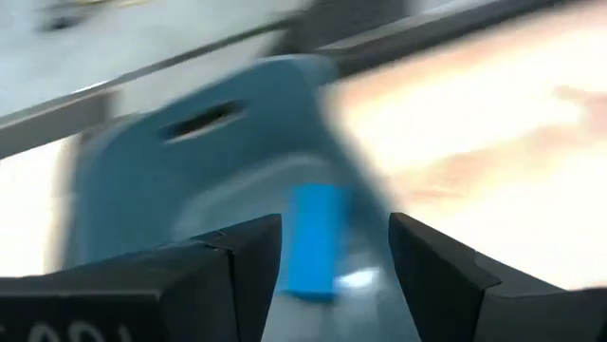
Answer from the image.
**Question:** Give the pixel coordinates of a dark blue block.
**Answer:** column 313, row 237

